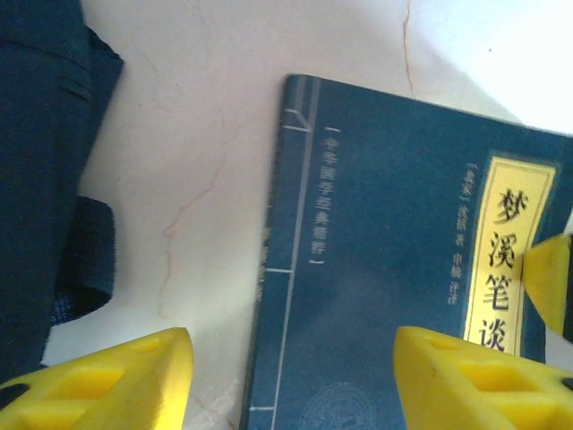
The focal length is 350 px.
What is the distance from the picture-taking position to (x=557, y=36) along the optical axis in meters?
0.16

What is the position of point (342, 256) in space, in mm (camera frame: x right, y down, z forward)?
(21, 16, 135)

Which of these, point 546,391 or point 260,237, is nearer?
point 546,391

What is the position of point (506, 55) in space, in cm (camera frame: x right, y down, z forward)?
(9.6, -7.0, 15.2)

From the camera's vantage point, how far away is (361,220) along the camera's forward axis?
0.445ft

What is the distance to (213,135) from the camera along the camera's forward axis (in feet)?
0.41

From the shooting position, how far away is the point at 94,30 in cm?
11.1

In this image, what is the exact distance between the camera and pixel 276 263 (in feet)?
0.42

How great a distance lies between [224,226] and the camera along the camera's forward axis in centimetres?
12.7

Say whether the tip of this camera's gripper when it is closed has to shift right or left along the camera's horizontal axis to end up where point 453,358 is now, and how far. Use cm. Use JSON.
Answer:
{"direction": "right", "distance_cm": 3.2}

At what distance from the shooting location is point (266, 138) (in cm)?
12.8

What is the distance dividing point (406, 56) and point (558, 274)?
0.10 meters

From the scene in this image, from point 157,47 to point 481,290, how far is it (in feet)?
0.52

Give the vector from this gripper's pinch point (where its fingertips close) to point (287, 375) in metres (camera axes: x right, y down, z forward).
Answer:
(-0.001, 0.027, 0.040)

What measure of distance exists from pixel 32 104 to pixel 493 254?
6.60 inches

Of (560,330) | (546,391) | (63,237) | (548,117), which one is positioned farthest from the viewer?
(548,117)

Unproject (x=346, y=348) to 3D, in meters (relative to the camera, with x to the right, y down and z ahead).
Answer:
(0.024, 0.052, 0.138)

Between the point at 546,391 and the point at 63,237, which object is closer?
the point at 546,391

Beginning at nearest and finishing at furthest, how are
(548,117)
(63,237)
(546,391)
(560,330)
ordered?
(546,391), (63,237), (560,330), (548,117)

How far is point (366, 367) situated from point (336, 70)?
11.7cm

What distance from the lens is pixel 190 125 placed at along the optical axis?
12.1cm

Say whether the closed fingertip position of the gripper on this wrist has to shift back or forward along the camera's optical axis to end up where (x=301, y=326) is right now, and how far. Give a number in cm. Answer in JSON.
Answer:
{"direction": "forward", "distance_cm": 3.9}

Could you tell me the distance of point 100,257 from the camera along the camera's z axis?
10.4 cm

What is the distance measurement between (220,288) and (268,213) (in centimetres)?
3.2

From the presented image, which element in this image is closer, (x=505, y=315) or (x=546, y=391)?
(x=546, y=391)

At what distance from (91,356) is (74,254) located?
3.7cm

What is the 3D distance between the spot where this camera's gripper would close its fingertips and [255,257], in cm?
4.4
